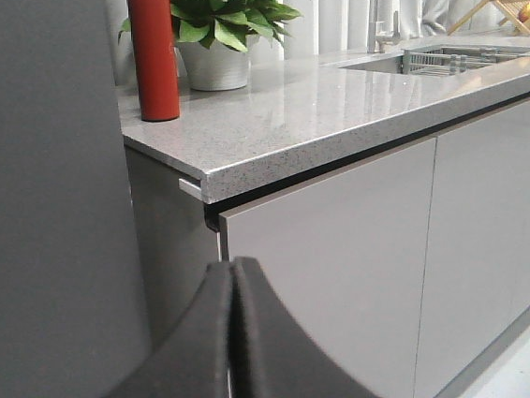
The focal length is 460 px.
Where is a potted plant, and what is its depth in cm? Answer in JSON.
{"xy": [213, 5], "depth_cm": 92.1}
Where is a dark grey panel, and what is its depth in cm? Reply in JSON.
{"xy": [16, 184], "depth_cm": 47.2}
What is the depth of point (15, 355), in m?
0.52
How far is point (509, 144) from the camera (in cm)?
109.9
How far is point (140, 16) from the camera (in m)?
0.76
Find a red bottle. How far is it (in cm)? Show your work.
Location: (153, 47)
Opposite edges: (134, 47), (174, 43)
Span in the image = sqrt((174 - 134)^2 + (47 - 43)^2) = 40 px
Physical span ≈ 6.8 cm
Distance = focal length * physical span / span in the image = 460 * 6.8 / 40 = 78.2 cm
